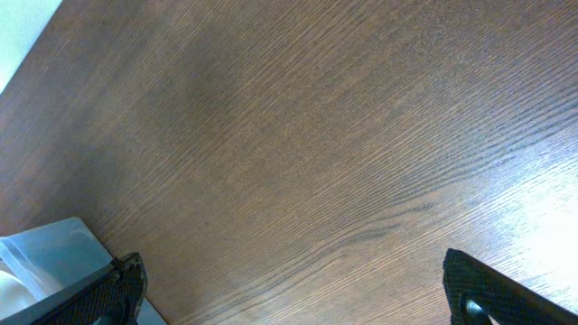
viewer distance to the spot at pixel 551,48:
22.7 centimetres.
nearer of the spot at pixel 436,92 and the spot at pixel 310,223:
The spot at pixel 436,92.
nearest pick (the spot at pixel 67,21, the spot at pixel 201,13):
The spot at pixel 201,13.
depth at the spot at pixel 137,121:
33.9 centimetres.
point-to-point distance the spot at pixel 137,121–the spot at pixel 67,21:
14.5 centimetres.
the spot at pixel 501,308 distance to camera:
6.7 centimetres.
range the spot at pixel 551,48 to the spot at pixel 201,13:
30.7 centimetres.
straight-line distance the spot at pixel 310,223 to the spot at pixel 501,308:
24.2 centimetres.
